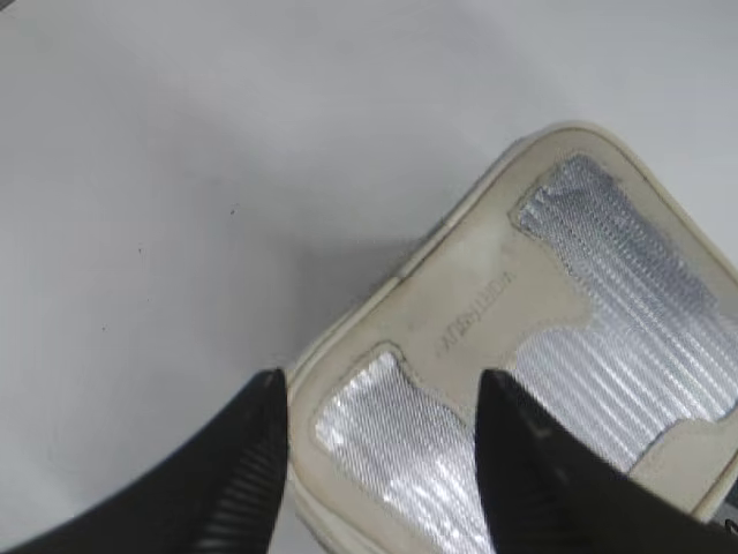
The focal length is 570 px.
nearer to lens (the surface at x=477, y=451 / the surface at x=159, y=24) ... the surface at x=477, y=451
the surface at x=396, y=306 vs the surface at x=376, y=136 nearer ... the surface at x=396, y=306
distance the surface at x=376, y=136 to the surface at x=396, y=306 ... 7.9 in
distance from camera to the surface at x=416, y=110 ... 15.3 in
